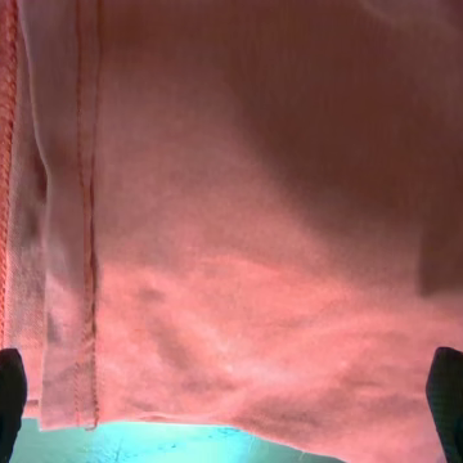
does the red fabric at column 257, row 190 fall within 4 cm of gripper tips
nope
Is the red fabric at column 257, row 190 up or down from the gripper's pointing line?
up
